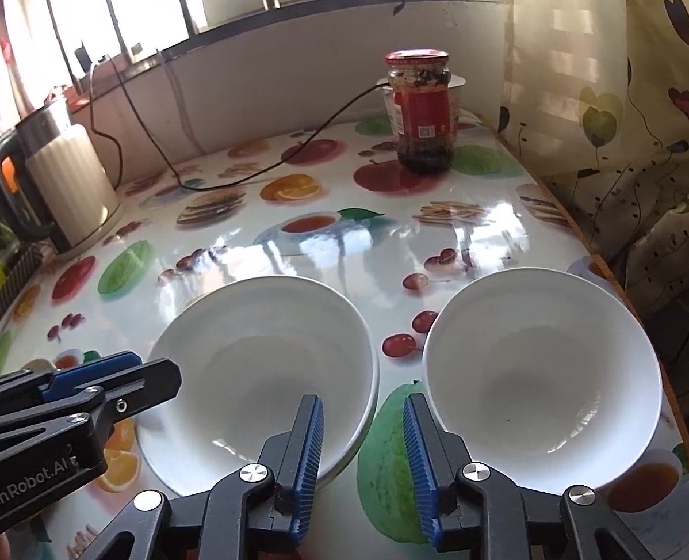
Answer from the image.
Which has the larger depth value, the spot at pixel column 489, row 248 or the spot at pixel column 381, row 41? The spot at pixel column 381, row 41
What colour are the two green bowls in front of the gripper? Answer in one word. White
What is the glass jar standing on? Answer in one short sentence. The jar is standing on the table with the food-patterned cover.
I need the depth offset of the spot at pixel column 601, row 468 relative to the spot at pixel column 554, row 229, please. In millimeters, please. Approximately -175 mm
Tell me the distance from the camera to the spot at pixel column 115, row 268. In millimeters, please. Approximately 366 mm
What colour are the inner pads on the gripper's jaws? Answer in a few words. Blue
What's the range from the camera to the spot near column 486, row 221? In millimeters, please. Approximately 293 mm
